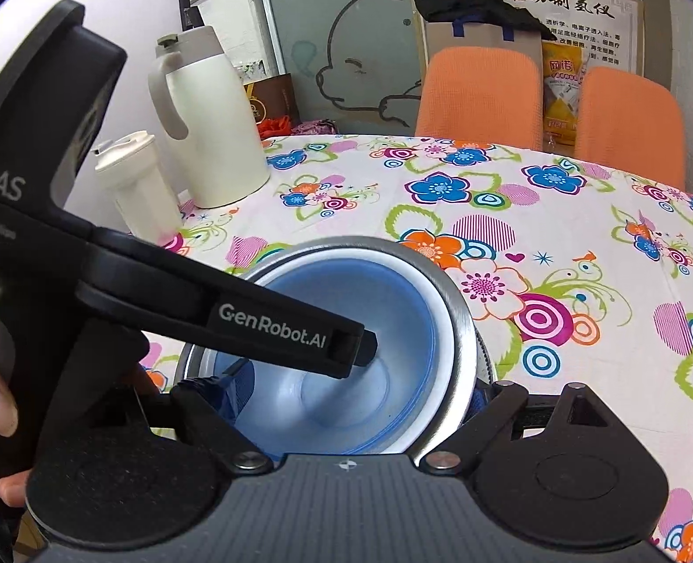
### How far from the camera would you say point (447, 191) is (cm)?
36.6

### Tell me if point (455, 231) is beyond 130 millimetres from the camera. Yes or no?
Yes

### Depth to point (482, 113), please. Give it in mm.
761

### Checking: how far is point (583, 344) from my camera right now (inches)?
7.3

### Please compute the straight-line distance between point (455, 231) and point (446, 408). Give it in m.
0.239

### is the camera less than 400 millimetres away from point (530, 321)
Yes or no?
Yes

